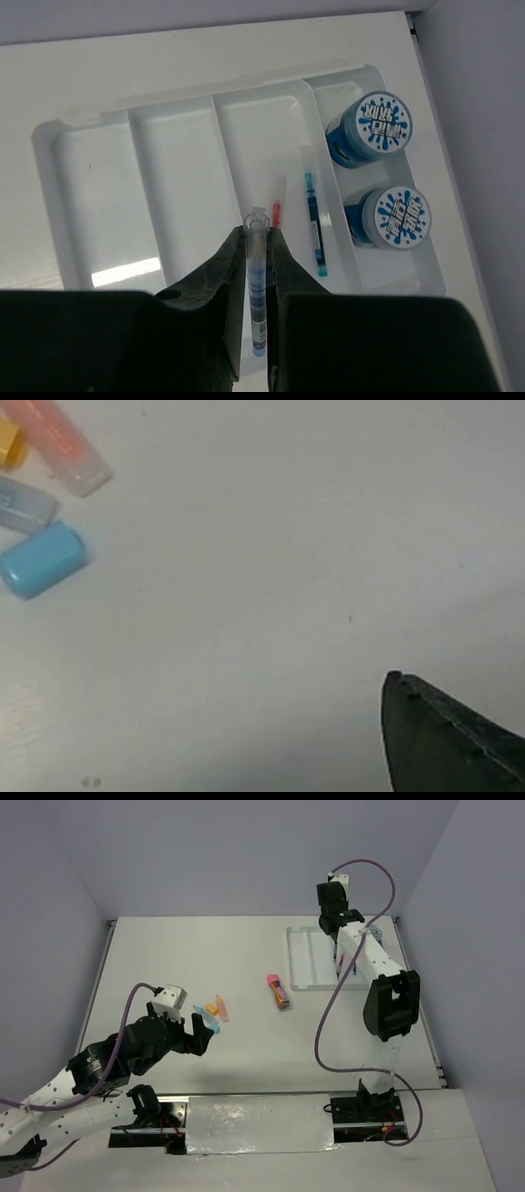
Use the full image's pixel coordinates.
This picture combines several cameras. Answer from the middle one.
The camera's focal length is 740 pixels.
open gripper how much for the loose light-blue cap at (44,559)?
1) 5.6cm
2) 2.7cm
2
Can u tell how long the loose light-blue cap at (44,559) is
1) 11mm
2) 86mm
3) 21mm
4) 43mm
4
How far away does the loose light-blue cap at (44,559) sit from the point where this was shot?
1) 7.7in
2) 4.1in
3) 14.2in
3
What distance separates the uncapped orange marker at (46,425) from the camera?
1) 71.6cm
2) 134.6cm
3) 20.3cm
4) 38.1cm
4
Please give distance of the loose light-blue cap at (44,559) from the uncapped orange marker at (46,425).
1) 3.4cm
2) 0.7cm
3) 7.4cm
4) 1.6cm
3
